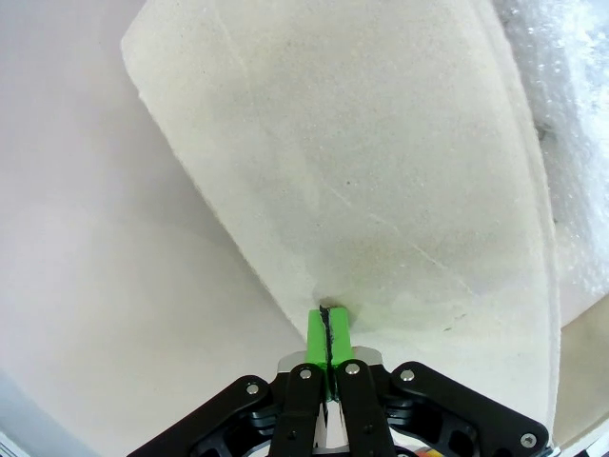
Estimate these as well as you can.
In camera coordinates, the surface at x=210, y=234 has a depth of 0.197 m.
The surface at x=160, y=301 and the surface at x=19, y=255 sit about 0.126 m from each other.
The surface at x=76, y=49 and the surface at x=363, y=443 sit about 0.225 m from each other.
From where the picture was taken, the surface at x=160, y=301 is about 0.217 m away.
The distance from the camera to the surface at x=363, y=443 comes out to 0.076 m.
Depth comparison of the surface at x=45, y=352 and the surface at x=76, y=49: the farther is the surface at x=45, y=352.
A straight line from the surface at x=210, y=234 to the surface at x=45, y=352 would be 0.219 m long.
